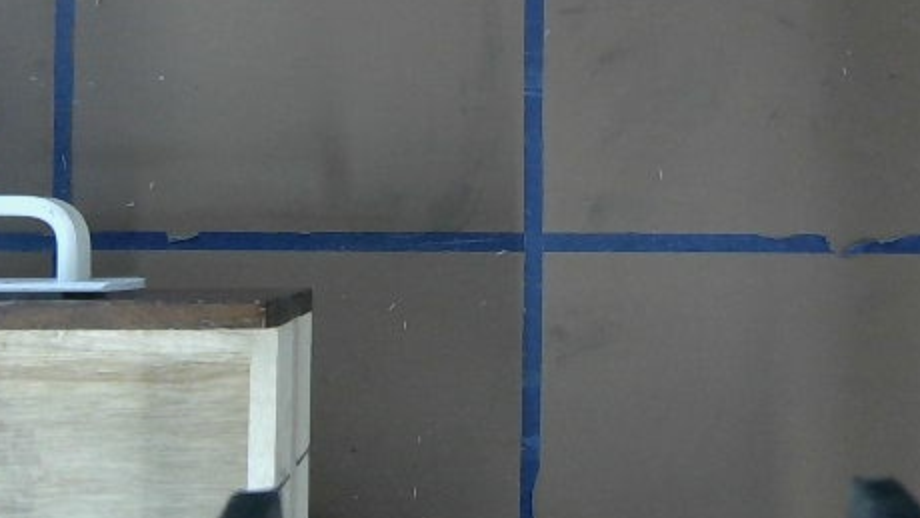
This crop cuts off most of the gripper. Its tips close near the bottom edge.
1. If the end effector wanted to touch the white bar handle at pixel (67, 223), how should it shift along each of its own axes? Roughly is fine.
Go 16cm to the left, 2cm up and 17cm forward.
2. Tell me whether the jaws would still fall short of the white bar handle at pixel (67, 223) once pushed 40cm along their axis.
No.
